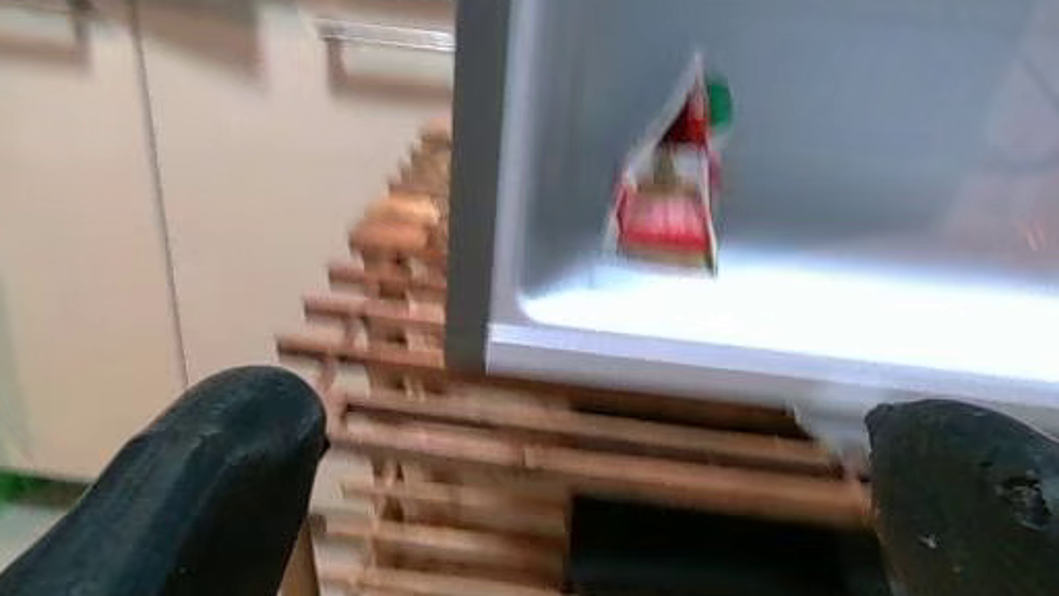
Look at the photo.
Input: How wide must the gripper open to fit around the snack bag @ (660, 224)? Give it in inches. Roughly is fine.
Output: 2 in
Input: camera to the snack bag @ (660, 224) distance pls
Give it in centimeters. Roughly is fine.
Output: 47 cm
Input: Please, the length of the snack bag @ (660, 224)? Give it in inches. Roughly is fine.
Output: 4 in
